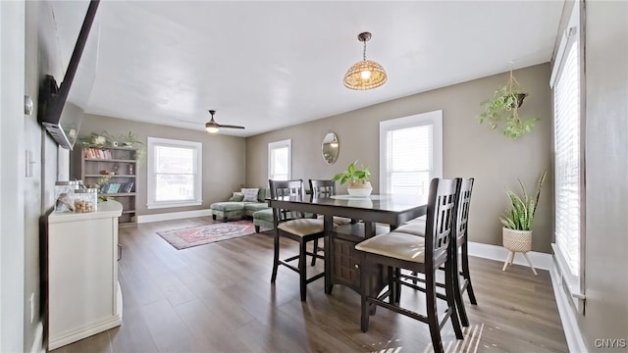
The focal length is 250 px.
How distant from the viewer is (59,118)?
1605mm

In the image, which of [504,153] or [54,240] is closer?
[54,240]

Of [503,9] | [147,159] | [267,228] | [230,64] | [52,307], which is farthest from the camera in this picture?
[147,159]

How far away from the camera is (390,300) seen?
6.85ft

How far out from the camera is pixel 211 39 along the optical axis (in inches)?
95.6

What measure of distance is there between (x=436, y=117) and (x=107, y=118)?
6.61 meters

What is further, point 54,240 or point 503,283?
point 503,283

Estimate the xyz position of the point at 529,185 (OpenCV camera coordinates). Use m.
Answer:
(2.57, 0.11, 2.95)

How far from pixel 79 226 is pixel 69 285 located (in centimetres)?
38

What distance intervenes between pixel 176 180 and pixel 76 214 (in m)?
5.27

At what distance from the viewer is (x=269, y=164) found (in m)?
6.94

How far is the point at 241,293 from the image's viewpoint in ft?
7.47

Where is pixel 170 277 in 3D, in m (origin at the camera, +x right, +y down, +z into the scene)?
(-1.54, 1.08, 2.66)

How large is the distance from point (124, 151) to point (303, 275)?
5.79m

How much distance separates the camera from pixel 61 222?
5.22 feet

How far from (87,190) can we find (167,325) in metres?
1.14

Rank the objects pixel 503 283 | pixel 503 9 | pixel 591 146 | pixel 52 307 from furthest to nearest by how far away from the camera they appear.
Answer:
pixel 503 283 → pixel 503 9 → pixel 52 307 → pixel 591 146

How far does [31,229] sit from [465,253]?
2.94 m

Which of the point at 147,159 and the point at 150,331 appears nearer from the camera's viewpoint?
the point at 150,331

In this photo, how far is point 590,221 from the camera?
4.14ft

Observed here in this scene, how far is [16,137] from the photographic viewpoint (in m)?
0.98

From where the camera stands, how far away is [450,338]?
165cm

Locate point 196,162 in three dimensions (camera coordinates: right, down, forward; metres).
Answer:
(-3.23, -0.39, 6.82)
